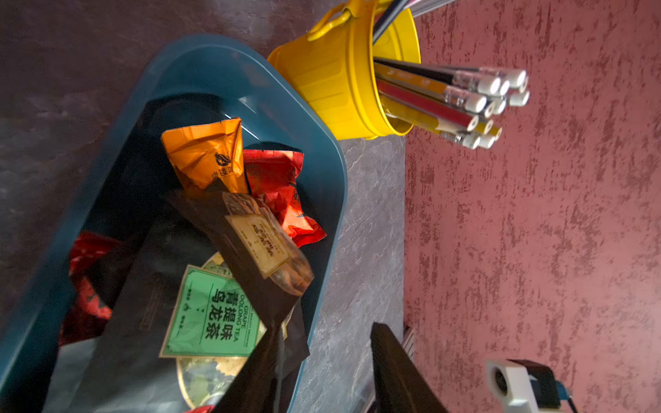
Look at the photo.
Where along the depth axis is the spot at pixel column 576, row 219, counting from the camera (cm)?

Around 40.1 cm.

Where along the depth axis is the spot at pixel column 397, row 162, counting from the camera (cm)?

Around 47.3 cm.

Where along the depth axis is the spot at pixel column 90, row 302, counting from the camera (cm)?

Around 10.3 cm.

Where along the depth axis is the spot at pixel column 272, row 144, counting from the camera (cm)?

Around 21.7 cm.

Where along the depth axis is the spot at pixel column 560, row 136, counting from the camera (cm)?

Around 39.6 cm.

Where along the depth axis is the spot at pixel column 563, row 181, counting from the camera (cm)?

Around 40.3 cm.

